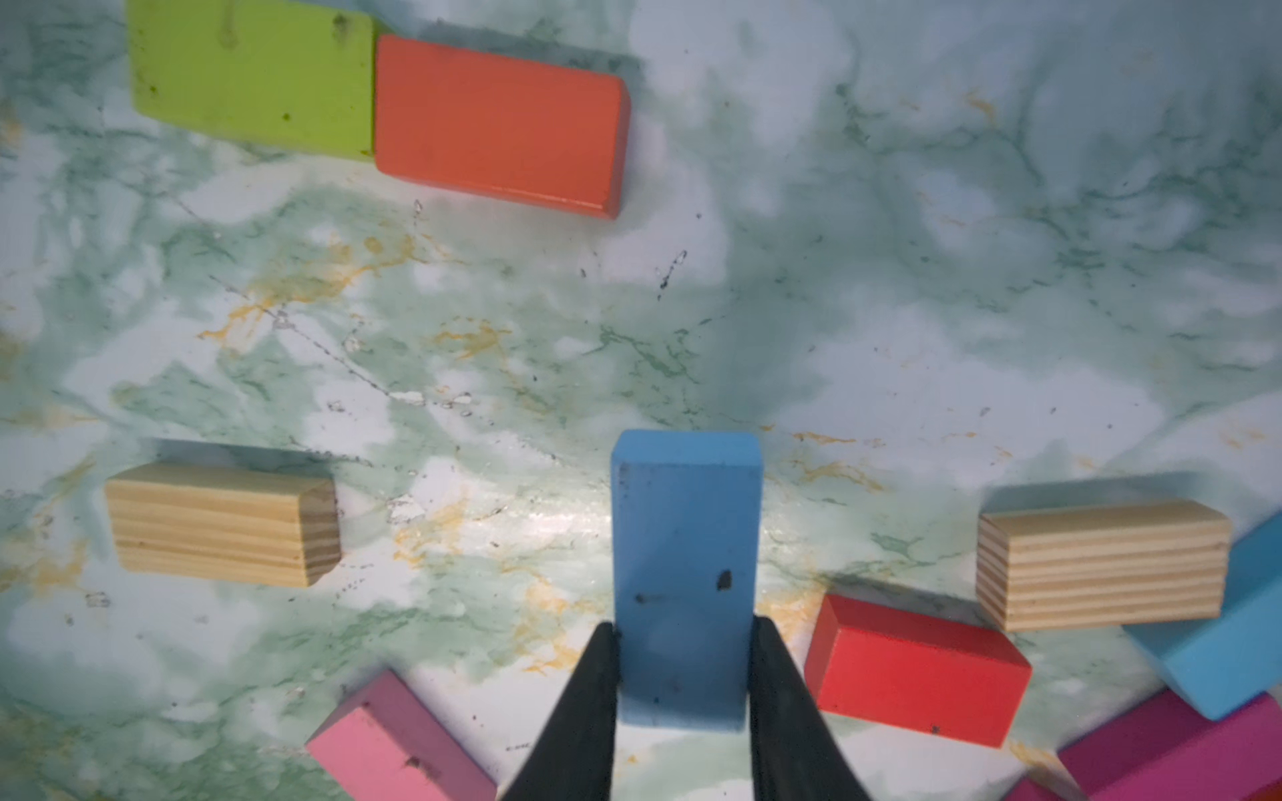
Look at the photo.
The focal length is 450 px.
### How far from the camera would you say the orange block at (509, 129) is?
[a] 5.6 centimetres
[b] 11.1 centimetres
b

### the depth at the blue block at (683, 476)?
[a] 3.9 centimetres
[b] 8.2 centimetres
b

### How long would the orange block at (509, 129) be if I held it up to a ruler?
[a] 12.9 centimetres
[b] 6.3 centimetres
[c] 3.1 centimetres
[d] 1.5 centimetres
b

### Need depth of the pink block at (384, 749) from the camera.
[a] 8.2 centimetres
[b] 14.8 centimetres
b

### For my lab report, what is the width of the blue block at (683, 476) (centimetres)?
2.7 centimetres.

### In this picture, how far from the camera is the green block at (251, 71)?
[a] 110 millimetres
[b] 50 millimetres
a

